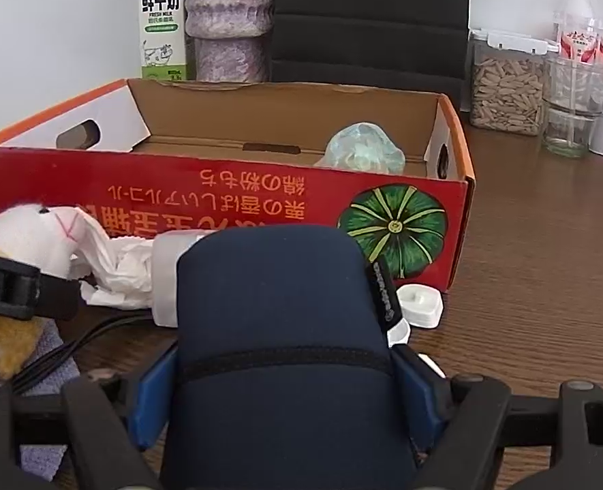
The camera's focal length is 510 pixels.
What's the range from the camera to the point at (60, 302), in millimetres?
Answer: 187 mm.
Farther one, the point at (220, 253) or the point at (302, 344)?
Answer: The point at (220, 253).
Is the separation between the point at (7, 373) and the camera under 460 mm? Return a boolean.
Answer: True
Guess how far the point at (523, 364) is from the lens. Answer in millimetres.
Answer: 234 mm.
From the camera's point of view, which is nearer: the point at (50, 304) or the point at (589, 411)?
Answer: The point at (589, 411).
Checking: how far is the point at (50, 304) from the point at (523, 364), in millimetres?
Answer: 220 mm.
